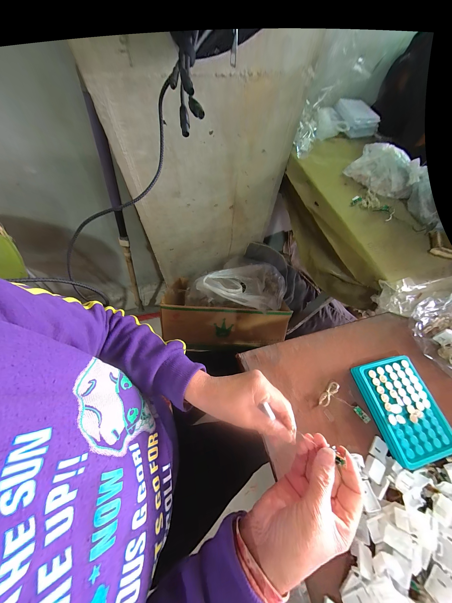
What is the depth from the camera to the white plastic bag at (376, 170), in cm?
46.8
